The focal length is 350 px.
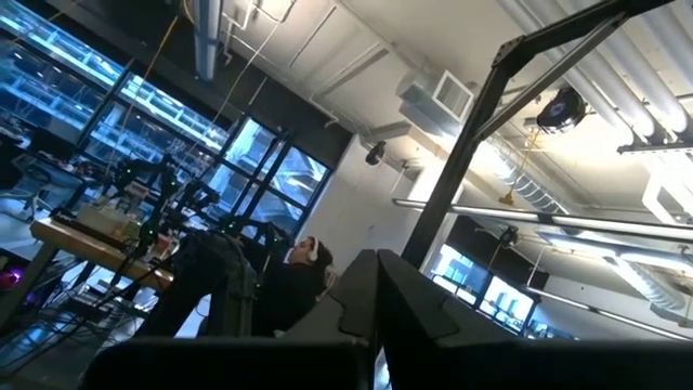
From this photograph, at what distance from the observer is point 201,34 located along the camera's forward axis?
3075mm

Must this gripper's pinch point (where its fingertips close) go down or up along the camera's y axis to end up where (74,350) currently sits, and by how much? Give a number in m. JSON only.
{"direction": "down", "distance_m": 0.807}

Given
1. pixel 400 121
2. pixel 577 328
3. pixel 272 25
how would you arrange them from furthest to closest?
pixel 577 328
pixel 400 121
pixel 272 25

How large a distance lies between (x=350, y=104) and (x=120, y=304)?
3.044m

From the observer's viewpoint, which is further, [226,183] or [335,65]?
[226,183]

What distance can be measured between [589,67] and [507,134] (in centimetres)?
171.2

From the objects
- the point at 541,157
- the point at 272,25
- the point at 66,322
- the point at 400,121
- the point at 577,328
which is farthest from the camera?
the point at 577,328

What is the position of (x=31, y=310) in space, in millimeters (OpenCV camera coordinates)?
(-1849, 653, 2026)

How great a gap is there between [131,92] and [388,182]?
3.263 m

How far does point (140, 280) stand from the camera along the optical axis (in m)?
1.635

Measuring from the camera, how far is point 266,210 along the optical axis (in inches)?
177.98

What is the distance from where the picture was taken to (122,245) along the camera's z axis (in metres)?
1.737

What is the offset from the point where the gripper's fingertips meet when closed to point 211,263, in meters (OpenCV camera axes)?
(-0.190, 0.067, 0.350)

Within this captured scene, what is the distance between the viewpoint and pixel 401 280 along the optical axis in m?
0.082

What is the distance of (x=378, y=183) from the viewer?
472.3cm

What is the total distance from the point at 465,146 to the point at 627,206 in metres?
3.463

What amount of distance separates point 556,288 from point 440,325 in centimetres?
586.0

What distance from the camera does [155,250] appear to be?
1.879 m

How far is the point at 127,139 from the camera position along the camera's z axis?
3.907m

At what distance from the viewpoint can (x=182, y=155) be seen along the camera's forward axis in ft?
13.500

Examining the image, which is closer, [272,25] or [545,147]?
[545,147]

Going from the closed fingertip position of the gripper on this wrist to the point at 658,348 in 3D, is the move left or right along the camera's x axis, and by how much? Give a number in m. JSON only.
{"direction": "right", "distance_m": 0.021}

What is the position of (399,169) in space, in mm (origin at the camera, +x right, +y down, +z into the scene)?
(694, -400, 4869)

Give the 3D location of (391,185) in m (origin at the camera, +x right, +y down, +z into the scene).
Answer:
(0.579, -0.172, 4.783)

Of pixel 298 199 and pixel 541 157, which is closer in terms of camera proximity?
pixel 541 157

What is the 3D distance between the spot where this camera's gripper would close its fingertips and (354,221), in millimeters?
4443

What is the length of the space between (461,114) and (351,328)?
2.944 meters
